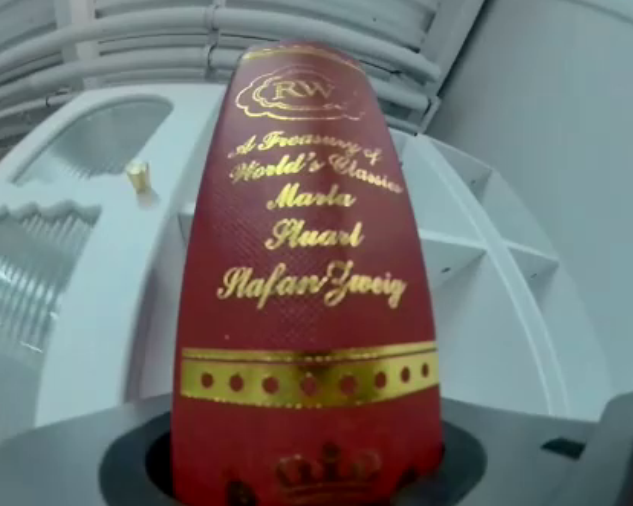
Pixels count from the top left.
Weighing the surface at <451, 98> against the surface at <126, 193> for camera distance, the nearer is the surface at <126, 193>.
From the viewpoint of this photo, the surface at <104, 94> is 27.3 cm away.
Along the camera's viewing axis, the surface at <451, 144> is 104.7 cm out.
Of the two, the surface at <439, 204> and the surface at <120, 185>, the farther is the surface at <439, 204>.
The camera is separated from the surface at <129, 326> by 10.2 cm.
